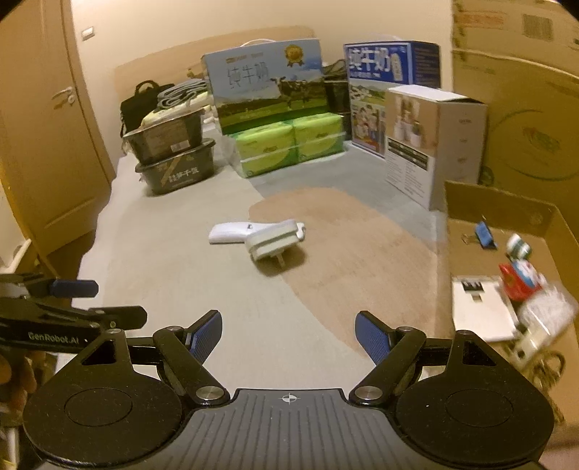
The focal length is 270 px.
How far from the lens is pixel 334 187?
490mm

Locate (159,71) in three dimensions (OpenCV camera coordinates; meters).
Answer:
(-0.752, -1.052, 1.203)

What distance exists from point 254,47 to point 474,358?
2.091ft

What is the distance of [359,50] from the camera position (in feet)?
1.55

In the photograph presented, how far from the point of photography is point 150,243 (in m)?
0.44

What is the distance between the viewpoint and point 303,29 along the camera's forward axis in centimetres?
140.5

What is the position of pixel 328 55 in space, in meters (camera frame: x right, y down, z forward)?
(0.271, -1.289, 1.438)

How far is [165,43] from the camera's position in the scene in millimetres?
1153

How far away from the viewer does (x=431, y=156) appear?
34.8 centimetres

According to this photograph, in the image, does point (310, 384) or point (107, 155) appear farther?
point (107, 155)

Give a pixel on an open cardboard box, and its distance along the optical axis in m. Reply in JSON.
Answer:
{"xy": [499, 202], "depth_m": 0.309}

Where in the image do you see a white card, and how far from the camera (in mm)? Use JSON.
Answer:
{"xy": [481, 311], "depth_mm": 235}

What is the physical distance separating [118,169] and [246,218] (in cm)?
81.9

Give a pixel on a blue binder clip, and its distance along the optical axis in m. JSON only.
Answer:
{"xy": [485, 235], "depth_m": 0.307}

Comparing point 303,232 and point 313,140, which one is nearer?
point 303,232

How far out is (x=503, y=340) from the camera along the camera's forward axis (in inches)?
7.89

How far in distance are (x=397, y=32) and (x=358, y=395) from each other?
4.864 ft

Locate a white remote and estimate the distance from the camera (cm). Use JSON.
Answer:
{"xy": [232, 232], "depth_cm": 39.4}

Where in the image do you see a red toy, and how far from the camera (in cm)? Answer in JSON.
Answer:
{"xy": [518, 282], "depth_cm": 20.7}

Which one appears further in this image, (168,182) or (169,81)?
(169,81)

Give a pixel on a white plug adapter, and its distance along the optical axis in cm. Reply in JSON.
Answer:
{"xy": [276, 240], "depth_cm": 31.7}

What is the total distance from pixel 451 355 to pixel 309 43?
672 mm

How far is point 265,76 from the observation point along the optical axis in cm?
51.6
